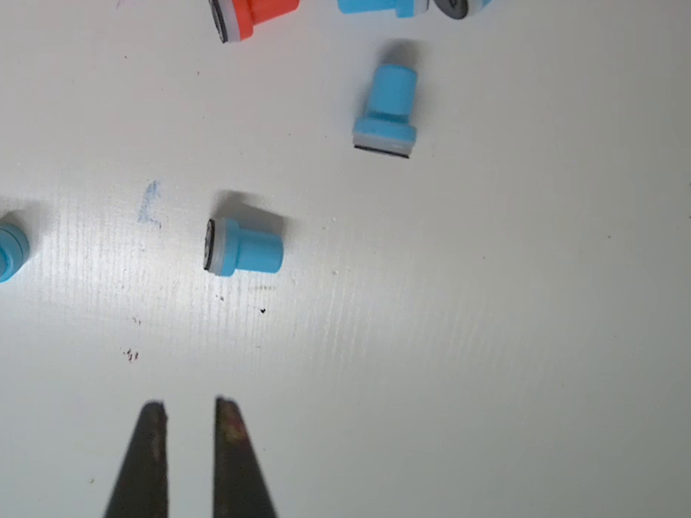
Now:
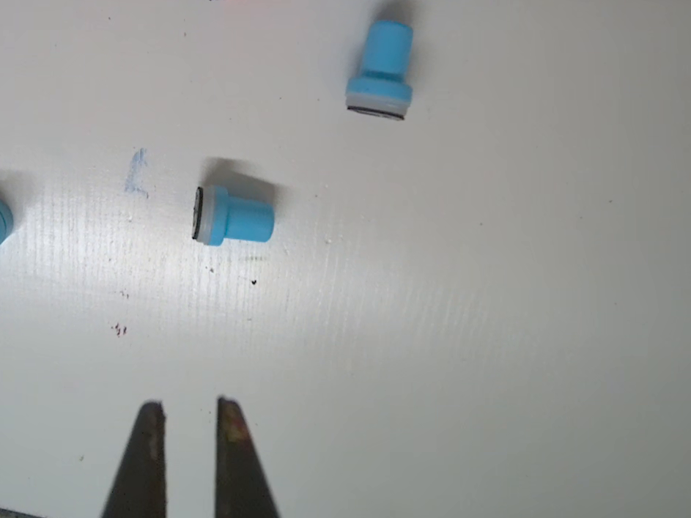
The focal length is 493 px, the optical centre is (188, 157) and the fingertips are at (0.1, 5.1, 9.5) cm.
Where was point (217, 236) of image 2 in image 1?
[228, 267]
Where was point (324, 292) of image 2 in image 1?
[332, 321]
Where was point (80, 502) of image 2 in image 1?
out of view
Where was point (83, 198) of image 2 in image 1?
[97, 227]
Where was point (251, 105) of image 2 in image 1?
[261, 141]
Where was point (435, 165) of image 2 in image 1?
[439, 200]
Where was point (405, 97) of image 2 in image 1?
[410, 138]
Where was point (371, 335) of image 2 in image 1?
[377, 362]
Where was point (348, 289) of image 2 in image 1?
[355, 317]
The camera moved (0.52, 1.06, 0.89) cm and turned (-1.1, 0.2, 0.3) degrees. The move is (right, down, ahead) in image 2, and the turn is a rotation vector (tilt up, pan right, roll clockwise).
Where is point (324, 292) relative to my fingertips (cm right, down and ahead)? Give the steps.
Match in image 1: (332, 321)
Lens distortion: small, but non-square pixels can throw off triangulation
Depth by eye ≈ 24.7 cm
Right of the camera ≈ 6.8 cm
Down from the camera ≈ 6.3 cm
Offset = (right, down, depth) − fingertips = (6.8, 6.3, 24.7) − (0.1, 5.1, 9.5) = (6.7, 1.2, 15.2) cm
Between the fingers? no
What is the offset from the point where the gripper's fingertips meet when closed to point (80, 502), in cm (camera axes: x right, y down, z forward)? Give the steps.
Match in image 1: out of view, so can't triangulate
Depth by eye ≈ 30.0 cm
Right of the camera ≈ -6.6 cm
Down from the camera ≈ 19.7 cm
Offset = (right, down, depth) − fingertips = (-6.6, 19.7, 30.0) − (0.1, 5.1, 9.5) = (-6.7, 14.6, 20.5) cm
Between the fingers? no
